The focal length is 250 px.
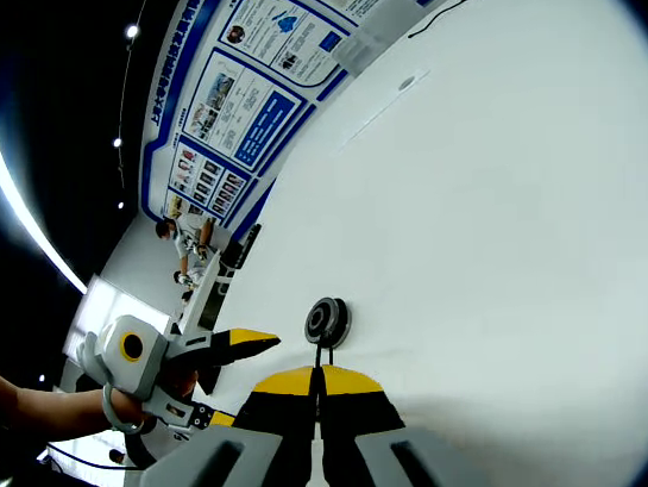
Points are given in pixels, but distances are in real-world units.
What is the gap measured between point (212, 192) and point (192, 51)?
1892 millimetres

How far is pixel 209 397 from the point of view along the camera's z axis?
1.309 ft

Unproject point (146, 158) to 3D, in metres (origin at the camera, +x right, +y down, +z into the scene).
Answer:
(-2.457, -1.197, 2.743)

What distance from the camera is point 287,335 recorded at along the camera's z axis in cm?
27.6

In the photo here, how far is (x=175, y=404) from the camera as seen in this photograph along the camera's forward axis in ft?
0.53

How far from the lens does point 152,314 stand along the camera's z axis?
337.6 centimetres

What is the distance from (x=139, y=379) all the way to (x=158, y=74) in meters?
2.93

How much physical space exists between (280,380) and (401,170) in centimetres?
23.4

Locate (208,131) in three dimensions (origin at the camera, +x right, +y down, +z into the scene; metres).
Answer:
(-1.244, -1.225, 2.349)

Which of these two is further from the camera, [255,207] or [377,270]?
[255,207]

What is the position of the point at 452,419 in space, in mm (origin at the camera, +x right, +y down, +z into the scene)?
(64, 85, 89)

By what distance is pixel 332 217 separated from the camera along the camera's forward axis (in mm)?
344

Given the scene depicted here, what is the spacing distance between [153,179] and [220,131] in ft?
5.25

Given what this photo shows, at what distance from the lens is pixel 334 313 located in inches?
7.60

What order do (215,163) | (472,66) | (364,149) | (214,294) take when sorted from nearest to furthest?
(472,66), (364,149), (214,294), (215,163)

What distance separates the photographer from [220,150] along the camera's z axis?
254.5cm

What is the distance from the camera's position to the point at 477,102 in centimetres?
18.8

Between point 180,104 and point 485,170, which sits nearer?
point 485,170

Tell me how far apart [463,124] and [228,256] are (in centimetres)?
234.2

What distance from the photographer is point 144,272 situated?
353.6 centimetres

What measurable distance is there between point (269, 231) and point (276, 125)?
6.498 ft

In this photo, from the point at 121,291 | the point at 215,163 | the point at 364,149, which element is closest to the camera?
the point at 364,149

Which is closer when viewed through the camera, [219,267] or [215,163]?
[219,267]
